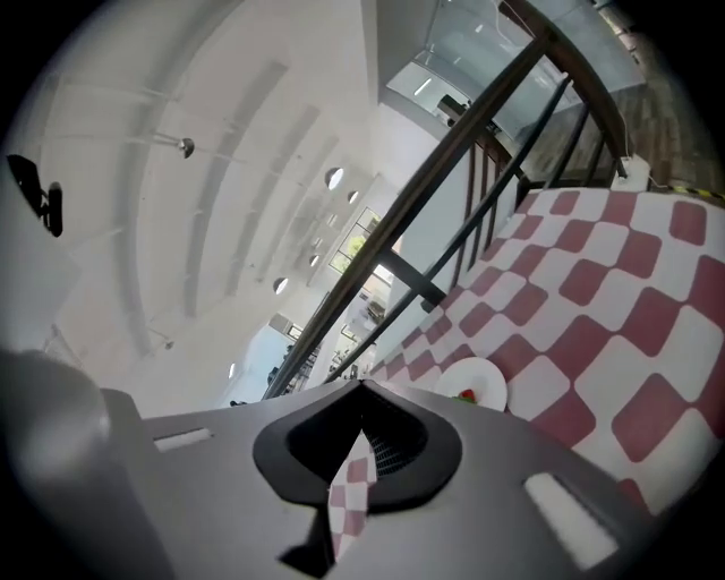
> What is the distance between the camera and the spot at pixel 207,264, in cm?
293.6 cm
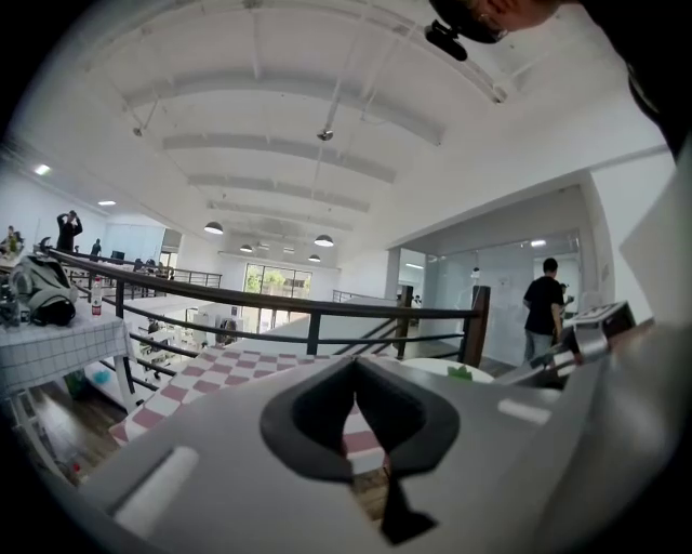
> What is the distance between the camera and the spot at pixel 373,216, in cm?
434.5 cm
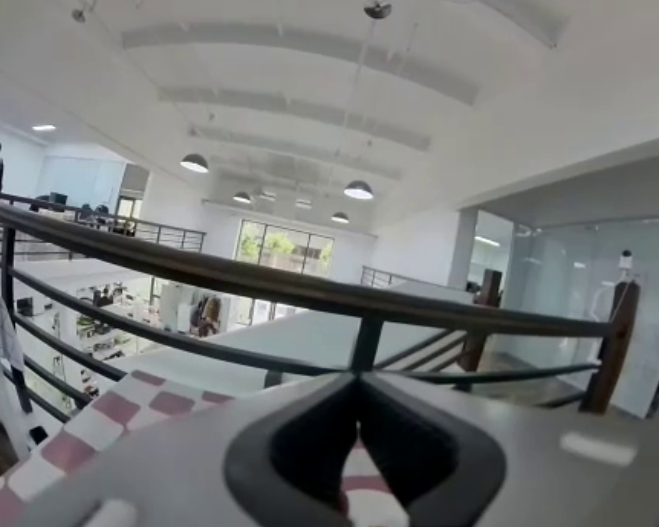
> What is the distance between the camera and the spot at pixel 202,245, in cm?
542.9 cm
